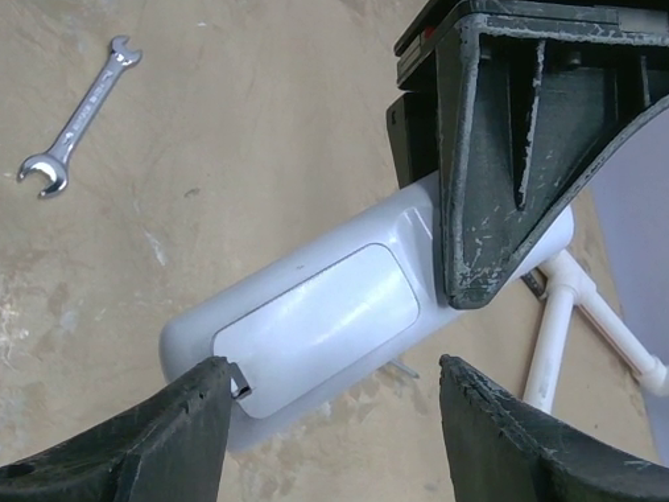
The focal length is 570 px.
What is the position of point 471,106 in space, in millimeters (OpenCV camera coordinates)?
(38, -40, 160)

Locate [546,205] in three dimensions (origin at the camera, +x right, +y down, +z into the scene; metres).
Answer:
(0.065, -0.014, 0.174)

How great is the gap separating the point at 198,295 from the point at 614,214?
0.623 m

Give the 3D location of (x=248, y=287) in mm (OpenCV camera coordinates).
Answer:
(-25, 11, 167)

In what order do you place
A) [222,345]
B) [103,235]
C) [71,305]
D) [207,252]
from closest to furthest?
[222,345] → [71,305] → [103,235] → [207,252]

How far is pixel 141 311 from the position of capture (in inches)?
13.11

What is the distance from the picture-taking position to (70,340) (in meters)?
0.303

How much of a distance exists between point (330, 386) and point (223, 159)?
274 mm

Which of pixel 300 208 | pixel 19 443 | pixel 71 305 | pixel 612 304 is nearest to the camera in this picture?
pixel 19 443

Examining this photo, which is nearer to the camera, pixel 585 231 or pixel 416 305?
pixel 416 305

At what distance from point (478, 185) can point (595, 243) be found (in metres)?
0.626

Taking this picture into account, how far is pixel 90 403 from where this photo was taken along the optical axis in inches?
11.72

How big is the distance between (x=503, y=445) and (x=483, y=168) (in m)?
0.100

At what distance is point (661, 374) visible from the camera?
0.639 meters

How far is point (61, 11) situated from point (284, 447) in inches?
12.28

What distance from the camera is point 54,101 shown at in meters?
0.347

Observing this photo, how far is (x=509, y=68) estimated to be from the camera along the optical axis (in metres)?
0.171

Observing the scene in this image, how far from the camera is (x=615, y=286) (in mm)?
728

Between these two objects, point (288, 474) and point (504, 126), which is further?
point (288, 474)

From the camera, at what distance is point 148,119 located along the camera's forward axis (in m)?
0.383

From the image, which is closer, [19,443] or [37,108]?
[19,443]

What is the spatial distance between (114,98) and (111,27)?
0.056 meters

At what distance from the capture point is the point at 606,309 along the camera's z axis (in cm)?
61.4
